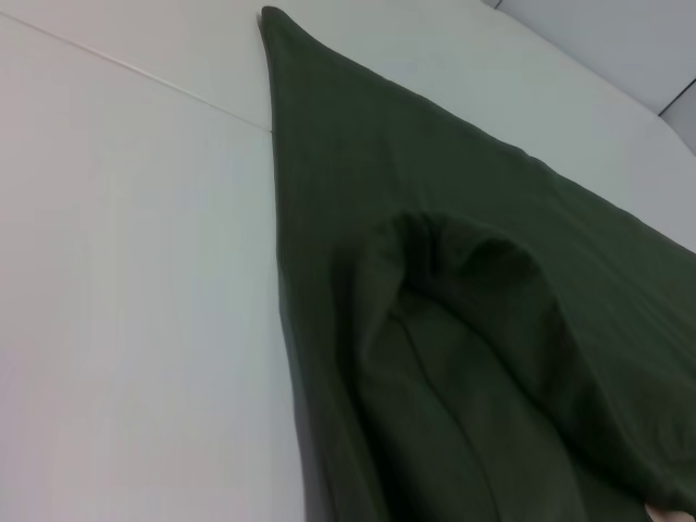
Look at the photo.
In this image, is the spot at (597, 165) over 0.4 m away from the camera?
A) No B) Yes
B)

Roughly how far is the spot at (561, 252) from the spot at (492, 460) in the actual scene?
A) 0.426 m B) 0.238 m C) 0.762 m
B)

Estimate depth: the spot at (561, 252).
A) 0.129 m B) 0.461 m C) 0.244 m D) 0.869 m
B)

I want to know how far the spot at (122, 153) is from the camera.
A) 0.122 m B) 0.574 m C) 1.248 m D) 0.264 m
D)

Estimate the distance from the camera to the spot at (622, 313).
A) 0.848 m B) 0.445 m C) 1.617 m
B)

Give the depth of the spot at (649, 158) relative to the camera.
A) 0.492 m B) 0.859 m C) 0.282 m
B)

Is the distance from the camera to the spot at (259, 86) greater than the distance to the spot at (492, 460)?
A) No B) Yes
B)

